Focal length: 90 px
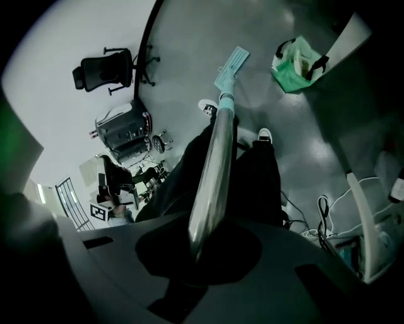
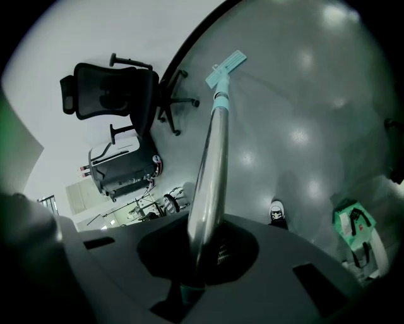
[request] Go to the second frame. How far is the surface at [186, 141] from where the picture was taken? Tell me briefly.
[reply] Approximately 101 cm.
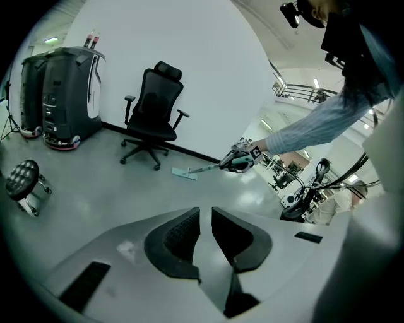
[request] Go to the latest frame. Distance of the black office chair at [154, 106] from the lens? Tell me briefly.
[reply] 102 cm, roughly.
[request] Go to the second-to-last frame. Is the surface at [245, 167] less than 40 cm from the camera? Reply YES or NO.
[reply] NO
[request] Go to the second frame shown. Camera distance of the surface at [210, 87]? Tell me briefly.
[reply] Maybe 68 cm.
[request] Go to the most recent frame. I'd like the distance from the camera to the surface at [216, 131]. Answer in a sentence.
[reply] I'd say 161 cm.
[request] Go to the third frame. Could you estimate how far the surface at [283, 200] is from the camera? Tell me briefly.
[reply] 186 cm.
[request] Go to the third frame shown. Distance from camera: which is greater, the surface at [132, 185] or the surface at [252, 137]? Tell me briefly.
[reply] the surface at [252, 137]
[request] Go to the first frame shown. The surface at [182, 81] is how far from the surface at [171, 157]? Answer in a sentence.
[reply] They're about 139 cm apart.
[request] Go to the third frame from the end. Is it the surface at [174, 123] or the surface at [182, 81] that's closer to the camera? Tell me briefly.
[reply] Closer: the surface at [182, 81]
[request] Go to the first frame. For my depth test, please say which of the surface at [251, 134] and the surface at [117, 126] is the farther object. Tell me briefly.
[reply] Farther: the surface at [117, 126]
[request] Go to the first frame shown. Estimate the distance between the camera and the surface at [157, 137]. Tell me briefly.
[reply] Depth: 148 cm.
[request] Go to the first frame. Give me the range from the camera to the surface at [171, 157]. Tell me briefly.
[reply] 191 cm or so.
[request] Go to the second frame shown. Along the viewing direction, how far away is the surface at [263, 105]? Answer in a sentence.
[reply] I'd estimate 50 cm.
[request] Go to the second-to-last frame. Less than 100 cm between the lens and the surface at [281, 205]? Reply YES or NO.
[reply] YES
